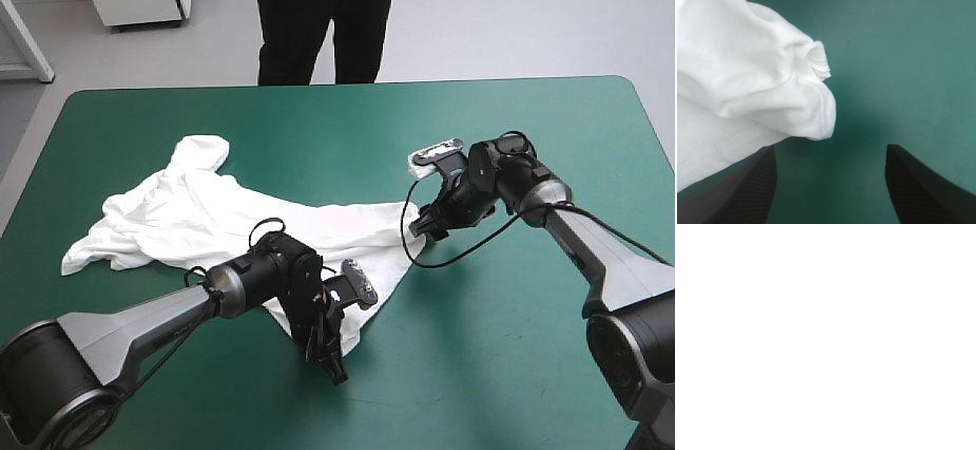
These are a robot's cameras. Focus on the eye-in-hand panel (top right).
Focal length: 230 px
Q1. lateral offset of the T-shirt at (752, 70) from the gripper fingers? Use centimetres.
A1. The off-center distance of the T-shirt at (752, 70) from the gripper centerline is 4.6 cm left.

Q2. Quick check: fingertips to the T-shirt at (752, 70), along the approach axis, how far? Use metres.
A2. Depth-wise, along the approach, the T-shirt at (752, 70) lies in front of the fingers by 0.035 m.

